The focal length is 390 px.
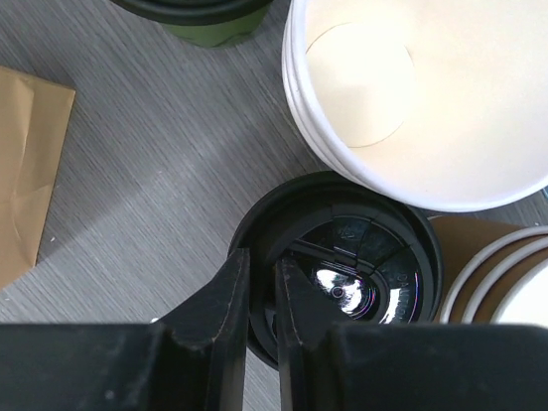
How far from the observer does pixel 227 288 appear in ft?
0.339

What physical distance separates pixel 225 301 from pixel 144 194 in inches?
6.27

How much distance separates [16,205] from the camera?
0.617ft

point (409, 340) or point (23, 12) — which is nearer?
point (409, 340)

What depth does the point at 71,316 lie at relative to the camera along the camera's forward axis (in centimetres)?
24.3

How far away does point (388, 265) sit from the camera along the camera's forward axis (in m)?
0.142

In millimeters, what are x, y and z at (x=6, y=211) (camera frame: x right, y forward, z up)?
(-127, 180, -3)

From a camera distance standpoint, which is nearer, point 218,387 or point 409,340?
point 409,340

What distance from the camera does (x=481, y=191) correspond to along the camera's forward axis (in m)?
0.107

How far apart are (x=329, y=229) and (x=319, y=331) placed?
66mm

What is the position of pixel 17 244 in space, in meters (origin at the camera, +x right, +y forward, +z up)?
(-0.136, 0.202, -0.021)

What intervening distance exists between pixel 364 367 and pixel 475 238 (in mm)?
169

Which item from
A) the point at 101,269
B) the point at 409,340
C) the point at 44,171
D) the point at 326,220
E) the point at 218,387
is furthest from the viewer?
the point at 101,269

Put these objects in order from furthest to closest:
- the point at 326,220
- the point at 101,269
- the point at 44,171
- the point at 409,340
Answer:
the point at 101,269 → the point at 44,171 → the point at 326,220 → the point at 409,340

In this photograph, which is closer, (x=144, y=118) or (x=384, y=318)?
(x=384, y=318)

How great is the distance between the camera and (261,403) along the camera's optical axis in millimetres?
266

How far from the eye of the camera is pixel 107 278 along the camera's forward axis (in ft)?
0.792

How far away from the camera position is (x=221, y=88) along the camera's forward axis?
9.01 inches

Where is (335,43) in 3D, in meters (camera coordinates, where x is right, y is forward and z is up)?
(0.031, 0.199, 0.082)

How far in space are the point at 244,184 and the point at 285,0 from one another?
0.354 feet

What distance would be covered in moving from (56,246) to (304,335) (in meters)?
0.215

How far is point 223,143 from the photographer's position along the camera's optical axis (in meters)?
0.234

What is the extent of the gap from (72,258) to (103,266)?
19 millimetres
